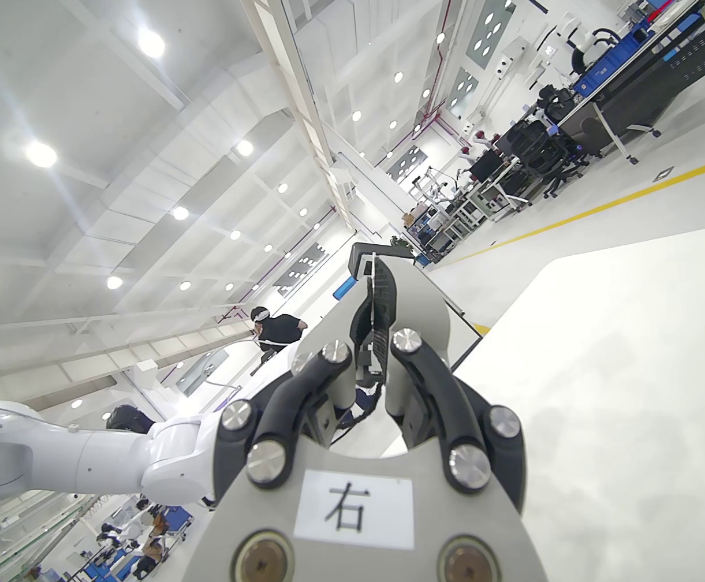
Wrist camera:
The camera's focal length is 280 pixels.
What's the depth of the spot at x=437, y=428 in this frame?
Approximately 7.0 centimetres
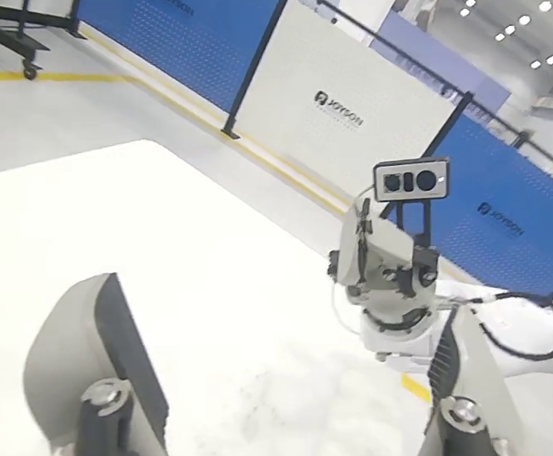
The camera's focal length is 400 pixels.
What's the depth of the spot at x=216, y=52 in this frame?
Approximately 305.9 centimetres
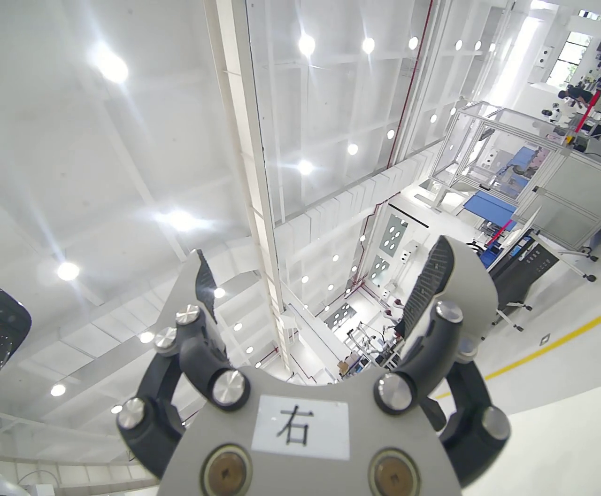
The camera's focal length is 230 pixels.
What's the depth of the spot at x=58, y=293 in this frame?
Approximately 274.2 centimetres
